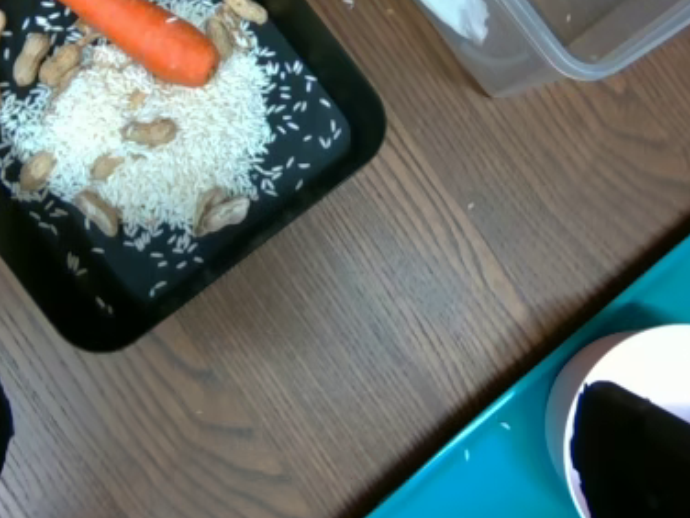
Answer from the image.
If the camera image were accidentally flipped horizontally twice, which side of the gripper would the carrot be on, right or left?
Left

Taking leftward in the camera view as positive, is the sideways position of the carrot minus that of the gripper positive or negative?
Positive

